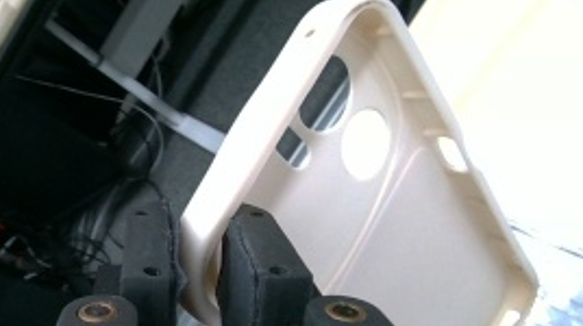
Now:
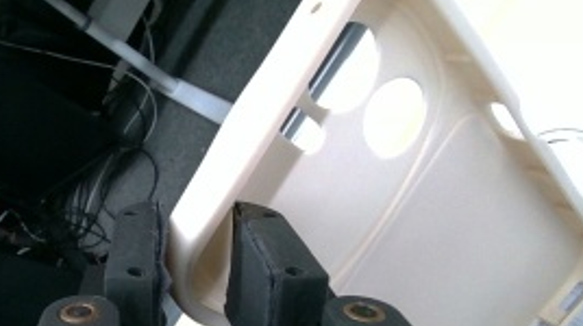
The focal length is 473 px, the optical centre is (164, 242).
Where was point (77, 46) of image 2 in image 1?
[88, 81]
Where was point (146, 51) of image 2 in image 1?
[154, 85]
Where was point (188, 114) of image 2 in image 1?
[193, 147]
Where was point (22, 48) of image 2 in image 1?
[36, 82]
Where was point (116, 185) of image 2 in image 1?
[121, 214]
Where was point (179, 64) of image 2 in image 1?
[185, 99]
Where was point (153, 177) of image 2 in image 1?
[158, 206]
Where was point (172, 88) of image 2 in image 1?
[179, 122]
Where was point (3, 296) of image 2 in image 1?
[10, 320]
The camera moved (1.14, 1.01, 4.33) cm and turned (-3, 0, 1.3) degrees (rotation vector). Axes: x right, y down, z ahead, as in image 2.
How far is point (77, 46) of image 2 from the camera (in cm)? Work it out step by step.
In image 1: (88, 81)
Lens distortion: small
Without the rotation = (88, 81) rotated by (3, 0, -1.3) degrees = (83, 55)
Shift in y = 55 - 46 = 9 px, too small to triangulate
Estimated depth ≈ 152.1 cm
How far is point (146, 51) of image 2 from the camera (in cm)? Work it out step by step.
In image 1: (154, 85)
Lens distortion: small
Without the rotation = (154, 85) rotated by (3, 0, -1.3) degrees = (150, 57)
Shift in y = 57 - 51 = 6 px, too small to triangulate
Estimated depth ≈ 165.7 cm
